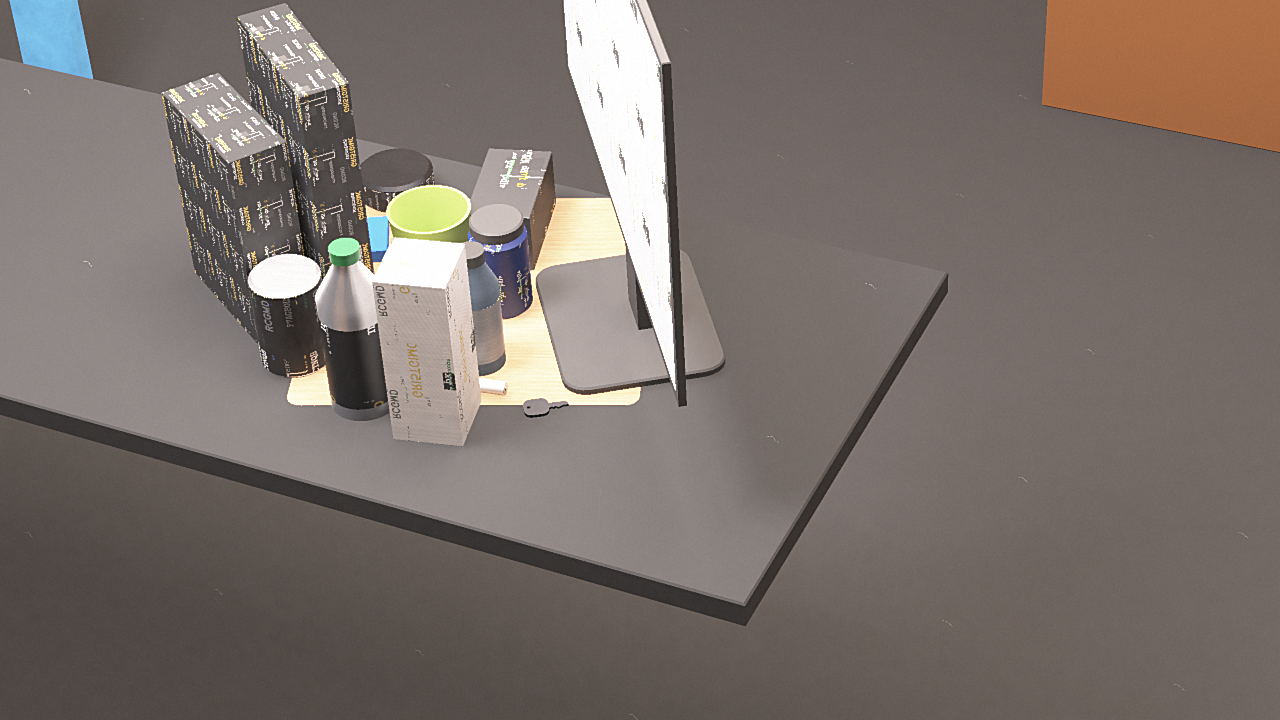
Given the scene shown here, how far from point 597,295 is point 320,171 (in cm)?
33.2

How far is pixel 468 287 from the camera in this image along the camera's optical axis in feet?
8.625

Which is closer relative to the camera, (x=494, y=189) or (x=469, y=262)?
(x=469, y=262)

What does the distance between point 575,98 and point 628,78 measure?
2121mm

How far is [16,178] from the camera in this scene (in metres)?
3.082

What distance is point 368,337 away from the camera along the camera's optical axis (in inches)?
104.13

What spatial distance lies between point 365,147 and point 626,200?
55.9 centimetres

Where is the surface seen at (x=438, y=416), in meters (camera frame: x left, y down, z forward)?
(0.199, 0.056, 2.648)

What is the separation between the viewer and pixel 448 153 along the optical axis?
4.480m

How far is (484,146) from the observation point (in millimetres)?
4491

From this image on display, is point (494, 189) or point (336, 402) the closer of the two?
point (336, 402)

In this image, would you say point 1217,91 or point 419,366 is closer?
point 419,366

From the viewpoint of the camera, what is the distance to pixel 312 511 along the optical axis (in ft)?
12.405

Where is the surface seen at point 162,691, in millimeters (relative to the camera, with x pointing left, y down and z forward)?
(625, 434, 3513)

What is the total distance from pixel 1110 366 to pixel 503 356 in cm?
145.5

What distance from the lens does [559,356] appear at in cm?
275.7

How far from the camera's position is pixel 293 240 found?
2.763m
